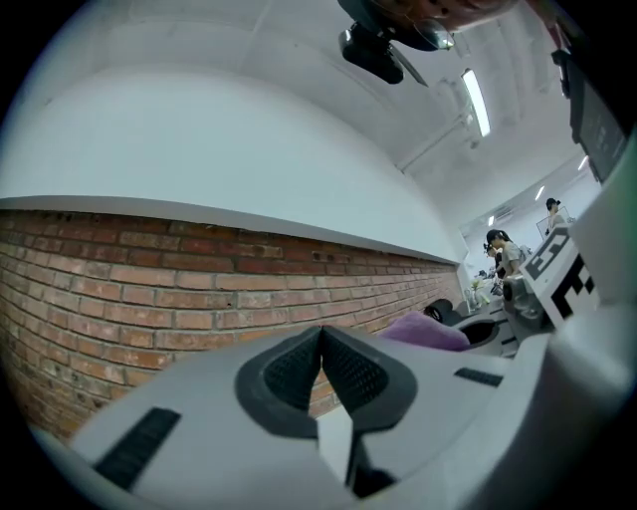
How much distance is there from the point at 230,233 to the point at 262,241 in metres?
0.12

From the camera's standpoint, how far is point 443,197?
104.67 inches

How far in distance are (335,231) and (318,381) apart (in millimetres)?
553

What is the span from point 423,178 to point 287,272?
320.7 centimetres

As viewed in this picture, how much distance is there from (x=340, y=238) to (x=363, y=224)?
0.509 feet

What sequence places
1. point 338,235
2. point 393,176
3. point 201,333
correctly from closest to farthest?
point 201,333 → point 338,235 → point 393,176

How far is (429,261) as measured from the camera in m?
1.42

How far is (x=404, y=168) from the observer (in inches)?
71.85

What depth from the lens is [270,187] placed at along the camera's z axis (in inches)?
18.28

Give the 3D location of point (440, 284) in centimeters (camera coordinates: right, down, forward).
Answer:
(136.9, 35.9, 140.4)

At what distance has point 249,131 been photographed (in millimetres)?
514

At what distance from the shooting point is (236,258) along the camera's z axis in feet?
1.49

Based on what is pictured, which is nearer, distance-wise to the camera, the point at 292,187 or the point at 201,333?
the point at 201,333

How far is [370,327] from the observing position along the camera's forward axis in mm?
644

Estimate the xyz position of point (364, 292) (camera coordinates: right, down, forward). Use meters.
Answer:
(0.223, 0.196, 0.710)

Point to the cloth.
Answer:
(429, 330)

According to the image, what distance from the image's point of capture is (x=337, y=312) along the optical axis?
586 mm

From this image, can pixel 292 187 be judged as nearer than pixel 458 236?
Yes
